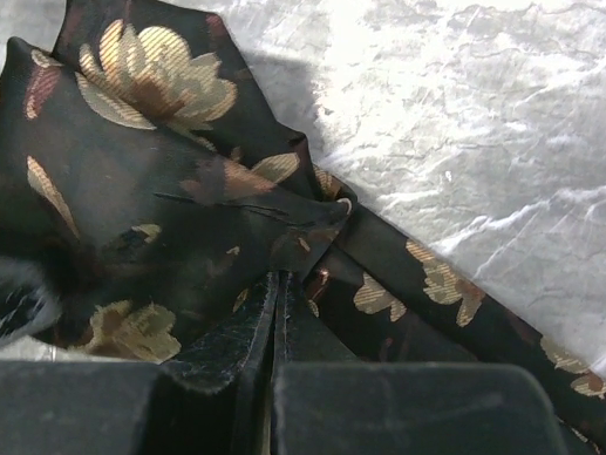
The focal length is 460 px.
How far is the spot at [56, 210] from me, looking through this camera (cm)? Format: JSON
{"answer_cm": 12.3}
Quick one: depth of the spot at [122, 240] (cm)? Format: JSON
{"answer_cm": 12.5}
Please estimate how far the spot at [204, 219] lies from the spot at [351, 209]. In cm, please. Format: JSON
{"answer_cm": 4.4}
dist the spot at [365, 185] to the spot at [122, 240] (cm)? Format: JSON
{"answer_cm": 7.6}
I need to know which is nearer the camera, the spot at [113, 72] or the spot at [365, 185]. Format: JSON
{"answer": "spot at [113, 72]"}
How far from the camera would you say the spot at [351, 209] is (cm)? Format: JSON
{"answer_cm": 14.1}
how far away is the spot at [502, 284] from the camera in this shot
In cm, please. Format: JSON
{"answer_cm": 14.6}
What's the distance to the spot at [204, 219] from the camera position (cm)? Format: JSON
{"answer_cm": 12.7}
